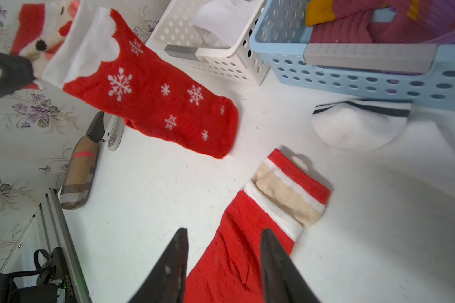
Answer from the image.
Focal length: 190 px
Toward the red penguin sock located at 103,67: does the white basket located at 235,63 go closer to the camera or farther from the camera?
closer
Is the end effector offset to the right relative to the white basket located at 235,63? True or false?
false
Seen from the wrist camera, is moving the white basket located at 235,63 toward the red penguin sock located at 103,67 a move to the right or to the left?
left
